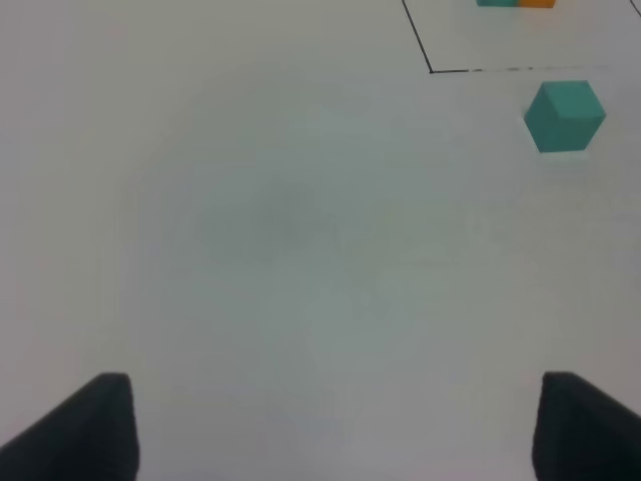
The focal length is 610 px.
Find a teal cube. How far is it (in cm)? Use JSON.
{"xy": [566, 114], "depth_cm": 46.9}
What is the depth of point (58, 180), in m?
0.426
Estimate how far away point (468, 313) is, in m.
0.400
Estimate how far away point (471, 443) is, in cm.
34.9
